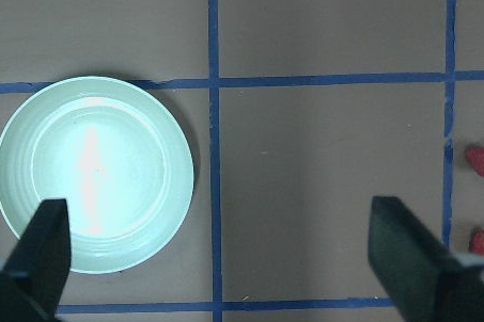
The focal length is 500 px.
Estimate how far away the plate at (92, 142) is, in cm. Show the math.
Physical size ≈ 19.8 cm
Edge pixels: (9, 121), (181, 223)
Size in the image = √((181 - 9)² + (223 - 121)²) = 200 px
Depth = focal length · physical size / size in the image = 500 · 19.8 / 200 = 49.5 cm
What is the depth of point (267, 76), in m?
0.51
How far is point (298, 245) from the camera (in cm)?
52.1
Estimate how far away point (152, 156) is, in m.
0.51
